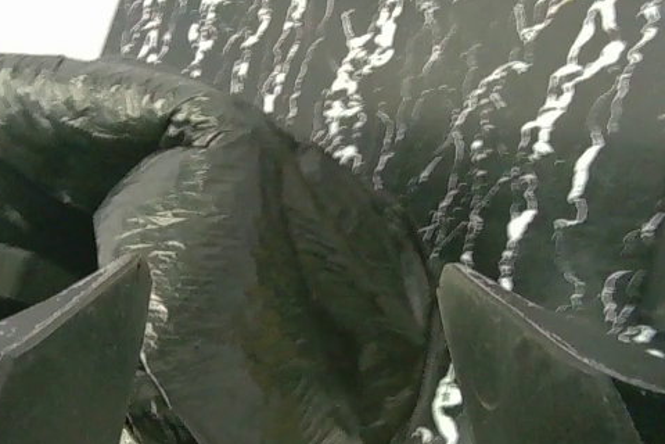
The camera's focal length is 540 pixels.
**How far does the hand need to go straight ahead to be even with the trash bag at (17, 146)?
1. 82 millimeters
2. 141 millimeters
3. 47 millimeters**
2

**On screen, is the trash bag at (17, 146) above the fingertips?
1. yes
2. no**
1

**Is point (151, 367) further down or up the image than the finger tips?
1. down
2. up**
1

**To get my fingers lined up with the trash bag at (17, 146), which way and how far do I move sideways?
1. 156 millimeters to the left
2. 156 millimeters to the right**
1

